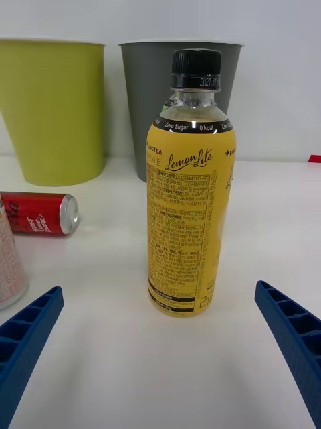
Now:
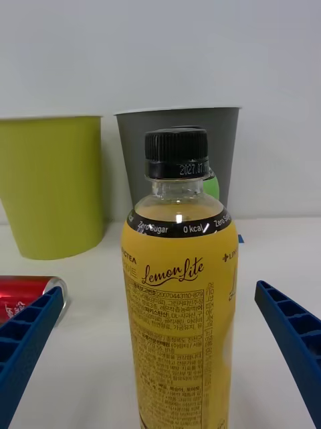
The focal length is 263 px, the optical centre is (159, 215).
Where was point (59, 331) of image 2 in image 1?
[74, 239]
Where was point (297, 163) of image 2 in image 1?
[288, 108]
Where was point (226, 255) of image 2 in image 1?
[227, 151]
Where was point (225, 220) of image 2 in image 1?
[229, 126]
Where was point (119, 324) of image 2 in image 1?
[125, 235]
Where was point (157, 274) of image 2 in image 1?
[178, 161]
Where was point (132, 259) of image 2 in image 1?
[159, 151]
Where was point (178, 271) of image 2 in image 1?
[194, 158]
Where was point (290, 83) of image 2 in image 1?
[293, 22]
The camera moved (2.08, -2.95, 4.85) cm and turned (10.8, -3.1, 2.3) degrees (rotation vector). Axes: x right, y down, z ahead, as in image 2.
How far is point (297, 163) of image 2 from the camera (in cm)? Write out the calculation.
In image 1: (288, 108)
Lens distortion: small
With the camera's turn undone = (288, 108) rotated by (-10.8, 3.1, -2.3) degrees = (295, 155)
Shift in y = 155 - 163 = -8 px, too small to triangulate
Estimated depth ≈ 54.4 cm
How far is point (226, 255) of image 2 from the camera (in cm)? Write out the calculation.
In image 1: (227, 151)
Lens distortion: small
With the camera's turn undone = (227, 151) rotated by (-10.8, 3.1, -2.3) degrees = (239, 198)
Shift in y = 198 - 255 = -57 px
Pixels from centre = 198 - 215 = -17 px
Depth = (focal length · move down - pixels from centre · move ahead) / shift = (263 · (-2.95) - (-17) · 4.85) / (-57) = (-775.85 - (-82.45)) / (-57) = -693.4 / (-57) = 12.2 cm
